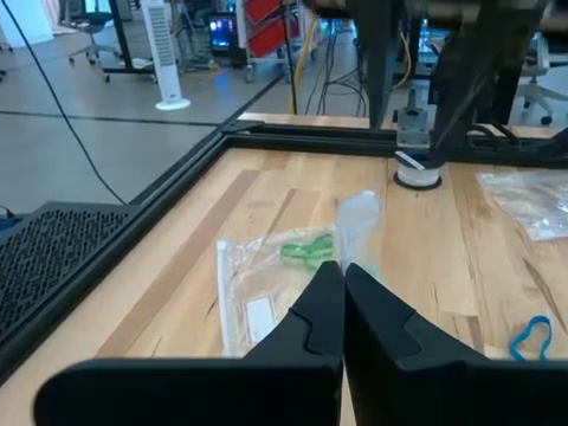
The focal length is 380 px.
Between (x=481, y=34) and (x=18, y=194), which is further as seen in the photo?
(x=18, y=194)

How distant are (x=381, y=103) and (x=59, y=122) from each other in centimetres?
345.5

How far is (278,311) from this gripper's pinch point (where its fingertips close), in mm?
241

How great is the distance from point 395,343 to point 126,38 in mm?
4397

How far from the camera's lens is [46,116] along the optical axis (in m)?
3.27

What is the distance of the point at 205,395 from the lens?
0.03m

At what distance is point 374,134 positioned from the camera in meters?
0.64

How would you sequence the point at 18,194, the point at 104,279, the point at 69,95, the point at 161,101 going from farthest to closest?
1. the point at 69,95
2. the point at 161,101
3. the point at 18,194
4. the point at 104,279

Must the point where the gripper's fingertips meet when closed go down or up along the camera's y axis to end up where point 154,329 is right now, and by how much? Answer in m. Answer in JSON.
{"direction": "down", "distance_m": 0.081}

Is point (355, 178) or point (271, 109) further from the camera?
point (271, 109)

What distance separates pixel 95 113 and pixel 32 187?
51.05 inches

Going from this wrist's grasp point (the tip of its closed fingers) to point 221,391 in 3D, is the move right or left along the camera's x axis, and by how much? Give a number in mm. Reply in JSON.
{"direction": "left", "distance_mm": 22}

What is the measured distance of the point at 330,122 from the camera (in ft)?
2.38

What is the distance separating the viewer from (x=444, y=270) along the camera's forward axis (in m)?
0.38

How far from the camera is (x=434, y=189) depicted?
510 millimetres

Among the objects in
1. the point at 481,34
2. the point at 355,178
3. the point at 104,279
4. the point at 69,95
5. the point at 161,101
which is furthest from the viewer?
the point at 69,95

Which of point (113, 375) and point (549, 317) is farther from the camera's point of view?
point (549, 317)

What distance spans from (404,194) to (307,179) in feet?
0.45

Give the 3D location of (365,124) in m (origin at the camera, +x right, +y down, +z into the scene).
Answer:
(0.151, -0.164, 0.707)

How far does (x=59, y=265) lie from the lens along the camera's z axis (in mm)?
653

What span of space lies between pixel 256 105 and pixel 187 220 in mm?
2912

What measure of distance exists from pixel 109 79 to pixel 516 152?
4.50 m

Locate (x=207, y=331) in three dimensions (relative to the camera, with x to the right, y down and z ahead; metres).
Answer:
(-0.064, 0.101, 0.329)

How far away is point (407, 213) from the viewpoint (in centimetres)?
46.6

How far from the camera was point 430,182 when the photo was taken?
0.51 m

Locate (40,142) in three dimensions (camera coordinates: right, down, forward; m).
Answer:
(-1.698, -0.492, 2.768)

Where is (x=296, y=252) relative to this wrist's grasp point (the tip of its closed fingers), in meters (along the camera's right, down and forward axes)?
(-0.003, 0.022, 0.299)
